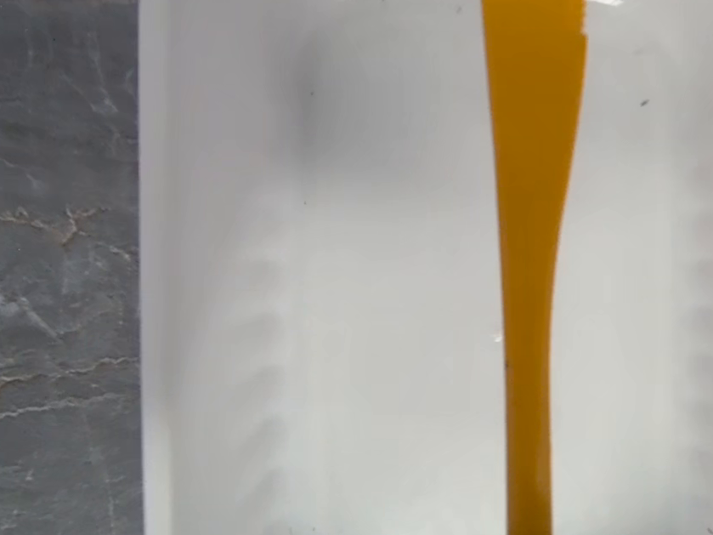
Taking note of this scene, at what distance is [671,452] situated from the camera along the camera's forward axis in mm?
179

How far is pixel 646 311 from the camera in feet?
0.59

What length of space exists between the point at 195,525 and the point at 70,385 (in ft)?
0.28

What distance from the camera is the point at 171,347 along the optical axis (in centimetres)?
13.9

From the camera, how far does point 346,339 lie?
0.642 feet

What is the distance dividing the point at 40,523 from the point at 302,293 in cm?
10.7

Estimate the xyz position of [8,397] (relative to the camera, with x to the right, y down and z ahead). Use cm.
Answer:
(-10.2, 3.8, 21.7)

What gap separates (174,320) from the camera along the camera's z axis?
140 millimetres

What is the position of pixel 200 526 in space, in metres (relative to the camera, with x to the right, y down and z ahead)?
(-0.033, 0.056, 0.149)

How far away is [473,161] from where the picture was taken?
188 mm

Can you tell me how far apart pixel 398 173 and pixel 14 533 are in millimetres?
160

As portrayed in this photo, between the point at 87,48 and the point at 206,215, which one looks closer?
the point at 206,215

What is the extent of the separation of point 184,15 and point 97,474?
0.14 m

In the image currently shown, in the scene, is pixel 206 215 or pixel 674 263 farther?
pixel 674 263

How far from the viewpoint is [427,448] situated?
0.19m

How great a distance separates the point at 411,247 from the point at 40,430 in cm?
12.8

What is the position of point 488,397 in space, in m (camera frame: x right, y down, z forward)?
(0.045, 0.041, 0.190)

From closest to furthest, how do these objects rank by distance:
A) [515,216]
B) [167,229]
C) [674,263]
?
[515,216] < [167,229] < [674,263]

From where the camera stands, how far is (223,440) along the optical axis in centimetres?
16.0

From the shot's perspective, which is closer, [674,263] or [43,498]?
[674,263]

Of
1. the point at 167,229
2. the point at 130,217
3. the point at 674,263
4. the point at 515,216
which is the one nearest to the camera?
the point at 515,216

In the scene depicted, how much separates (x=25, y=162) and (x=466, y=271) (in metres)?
0.14

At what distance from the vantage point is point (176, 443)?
141mm
